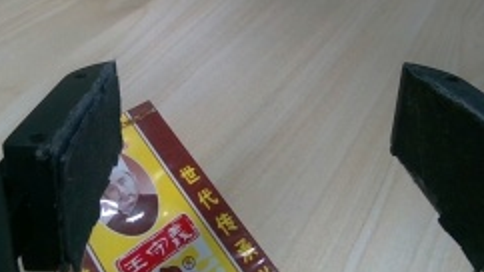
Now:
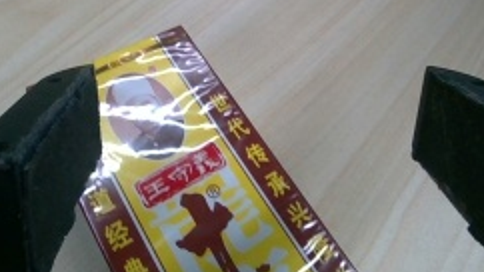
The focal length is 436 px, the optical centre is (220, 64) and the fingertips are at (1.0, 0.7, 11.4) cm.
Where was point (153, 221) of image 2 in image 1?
out of view
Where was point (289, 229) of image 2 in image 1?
out of view
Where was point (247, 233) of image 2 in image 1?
out of view
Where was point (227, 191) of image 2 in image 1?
[201, 261]
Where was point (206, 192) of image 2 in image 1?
[182, 264]
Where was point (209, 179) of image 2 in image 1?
[183, 251]
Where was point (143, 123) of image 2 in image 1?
[118, 200]
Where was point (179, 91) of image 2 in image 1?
[150, 165]
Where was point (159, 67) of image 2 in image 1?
[131, 143]
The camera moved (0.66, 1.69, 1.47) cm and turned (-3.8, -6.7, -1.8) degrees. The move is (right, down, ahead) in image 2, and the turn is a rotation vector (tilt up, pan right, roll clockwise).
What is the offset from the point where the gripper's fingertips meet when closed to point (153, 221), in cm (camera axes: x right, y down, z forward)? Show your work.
Same point in image 1: out of view, so can't triangulate
Depth by eye ~ 12.3 cm
Right of the camera = (x - centre x) * depth / focal length = (153 - 220) * 12.3 / 436 = -1.9 cm
Down from the camera = (y - centre y) * depth / focal length = (221 - 64) * 12.3 / 436 = 4.4 cm
Offset = (right, down, depth) - fingertips = (-1.9, 4.4, 12.3) - (1.0, 0.7, 11.4) = (-2.9, 3.7, 0.9) cm
Is that point where the fingertips would close? no
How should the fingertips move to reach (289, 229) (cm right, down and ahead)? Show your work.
Same point in image 1: out of view, so can't triangulate
Depth by eye ~ 12.7 cm
Right of the camera = (x - centre x) * depth / focal length = (289 - 220) * 12.7 / 436 = 2.0 cm
Down from the camera = (y - centre y) * depth / focal length = (229 - 64) * 12.7 / 436 = 4.8 cm
Offset = (right, down, depth) - fingertips = (2.0, 4.8, 12.7) - (1.0, 0.7, 11.4) = (1.0, 4.1, 1.3) cm
Is that point where the fingertips would close? no
